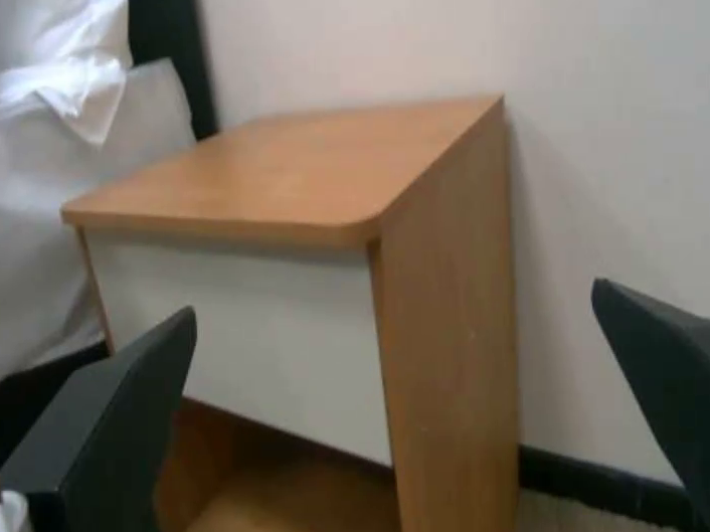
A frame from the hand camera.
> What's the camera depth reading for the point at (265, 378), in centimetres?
45.2 cm
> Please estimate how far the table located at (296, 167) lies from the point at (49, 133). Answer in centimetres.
33.7 cm
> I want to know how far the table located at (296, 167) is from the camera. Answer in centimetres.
47.9 cm
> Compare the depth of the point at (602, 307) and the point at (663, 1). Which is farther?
the point at (663, 1)
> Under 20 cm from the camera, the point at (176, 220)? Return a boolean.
false
